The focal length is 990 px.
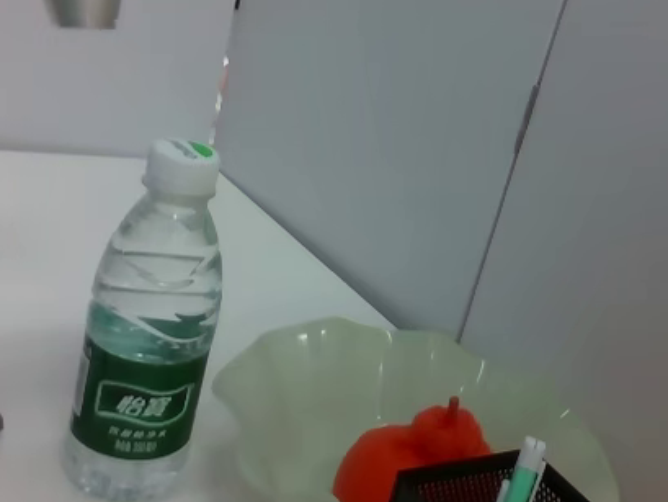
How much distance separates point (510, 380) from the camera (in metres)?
0.601

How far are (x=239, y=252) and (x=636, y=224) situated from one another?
1.166 ft

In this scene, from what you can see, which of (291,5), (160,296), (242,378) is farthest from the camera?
(291,5)

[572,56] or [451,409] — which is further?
[572,56]

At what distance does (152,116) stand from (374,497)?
0.586 meters

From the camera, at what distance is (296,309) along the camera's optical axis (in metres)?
0.748

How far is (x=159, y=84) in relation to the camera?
964 millimetres

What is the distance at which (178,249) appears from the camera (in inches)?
18.04

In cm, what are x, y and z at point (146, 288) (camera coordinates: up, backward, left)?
(-1.7, -45.8, 8.5)

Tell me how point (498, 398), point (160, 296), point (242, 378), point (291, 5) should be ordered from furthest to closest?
point (291, 5)
point (498, 398)
point (242, 378)
point (160, 296)

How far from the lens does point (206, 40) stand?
38.15 inches

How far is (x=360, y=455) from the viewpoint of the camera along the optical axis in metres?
0.504

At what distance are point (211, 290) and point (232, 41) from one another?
557mm

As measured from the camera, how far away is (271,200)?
3.037 feet

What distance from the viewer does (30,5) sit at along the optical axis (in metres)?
0.876

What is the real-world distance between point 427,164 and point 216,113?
1.093 feet

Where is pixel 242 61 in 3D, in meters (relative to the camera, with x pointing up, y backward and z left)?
(0.183, -0.966, 0.088)

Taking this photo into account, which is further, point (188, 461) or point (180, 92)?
point (180, 92)

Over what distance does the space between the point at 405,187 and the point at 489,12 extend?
0.494 feet

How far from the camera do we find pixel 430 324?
742 mm

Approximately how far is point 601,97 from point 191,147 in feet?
0.909

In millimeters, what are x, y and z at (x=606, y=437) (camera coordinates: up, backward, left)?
(-114, -598, -167)

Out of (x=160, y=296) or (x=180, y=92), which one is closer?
(x=160, y=296)
